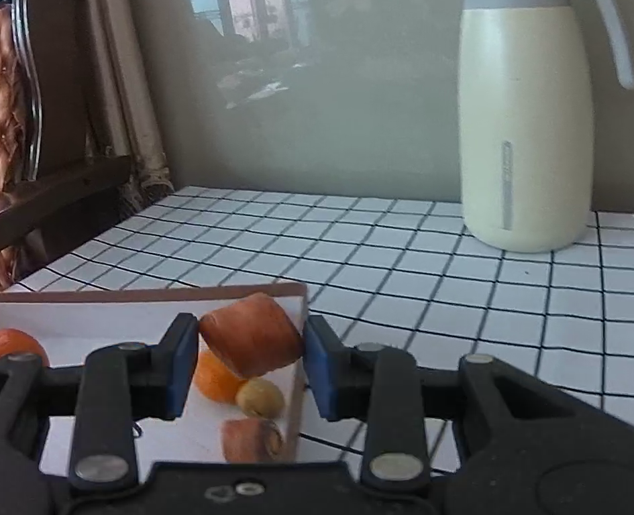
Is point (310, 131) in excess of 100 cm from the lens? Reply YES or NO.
NO

